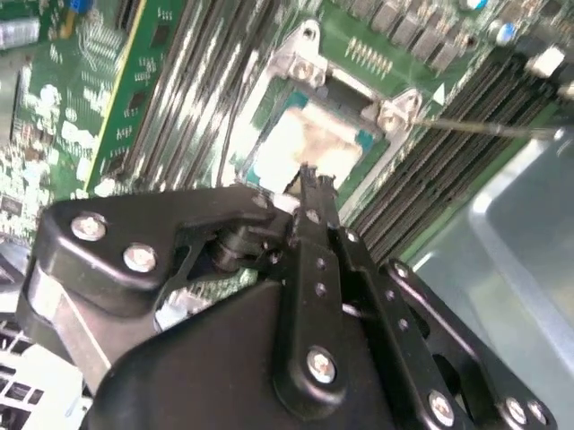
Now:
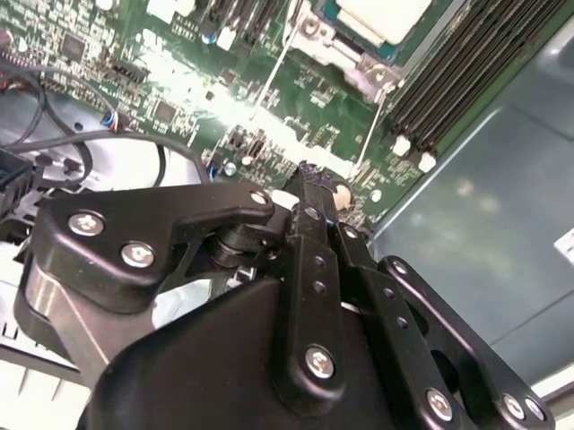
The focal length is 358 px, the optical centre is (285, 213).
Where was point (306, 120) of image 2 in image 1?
hidden
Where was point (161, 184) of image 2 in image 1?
hidden
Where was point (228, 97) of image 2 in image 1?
hidden
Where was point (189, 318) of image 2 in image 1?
on the gripper
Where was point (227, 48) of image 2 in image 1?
hidden
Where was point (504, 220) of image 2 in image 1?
hidden
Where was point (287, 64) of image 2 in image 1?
hidden
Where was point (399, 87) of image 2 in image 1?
hidden
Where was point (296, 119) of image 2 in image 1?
hidden
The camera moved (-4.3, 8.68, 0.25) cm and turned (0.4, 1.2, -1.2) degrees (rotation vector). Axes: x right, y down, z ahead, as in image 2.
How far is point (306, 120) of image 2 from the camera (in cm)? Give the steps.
Match in image 1: hidden, so can't triangulate
Depth by eye ~ 21.8 cm
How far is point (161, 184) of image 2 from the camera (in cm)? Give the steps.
Match in image 1: hidden, so can't triangulate
Depth by eye ~ 25.8 cm
